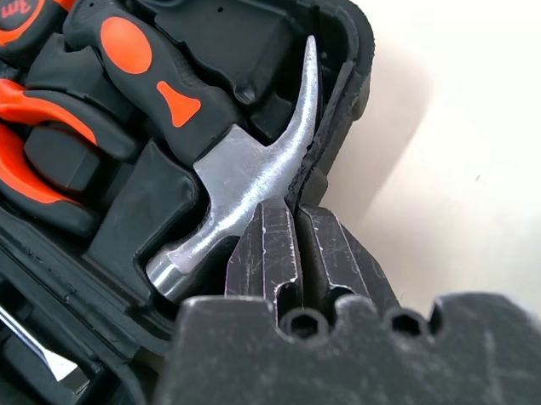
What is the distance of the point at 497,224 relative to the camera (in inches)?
4.67

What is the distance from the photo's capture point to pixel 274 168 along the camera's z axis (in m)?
0.097

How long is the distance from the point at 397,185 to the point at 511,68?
67 millimetres

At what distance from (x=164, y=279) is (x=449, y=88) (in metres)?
0.134

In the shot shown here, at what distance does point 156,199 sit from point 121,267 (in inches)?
1.10

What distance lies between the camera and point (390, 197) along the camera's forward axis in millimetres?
130

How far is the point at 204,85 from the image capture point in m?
0.113

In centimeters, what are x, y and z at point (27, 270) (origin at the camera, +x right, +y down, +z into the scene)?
(-9.2, 2.6, 12.6)

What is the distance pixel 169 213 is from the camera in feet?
0.402

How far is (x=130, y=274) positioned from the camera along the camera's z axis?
0.105 metres

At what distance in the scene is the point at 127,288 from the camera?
107 mm

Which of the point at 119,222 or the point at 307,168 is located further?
the point at 119,222

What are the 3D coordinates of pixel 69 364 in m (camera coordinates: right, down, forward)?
(-0.072, 0.059, 0.120)

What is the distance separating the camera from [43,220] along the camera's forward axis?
0.448 ft

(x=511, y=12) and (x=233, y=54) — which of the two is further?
(x=511, y=12)

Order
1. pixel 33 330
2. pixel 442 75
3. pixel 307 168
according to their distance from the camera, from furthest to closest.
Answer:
1. pixel 442 75
2. pixel 33 330
3. pixel 307 168
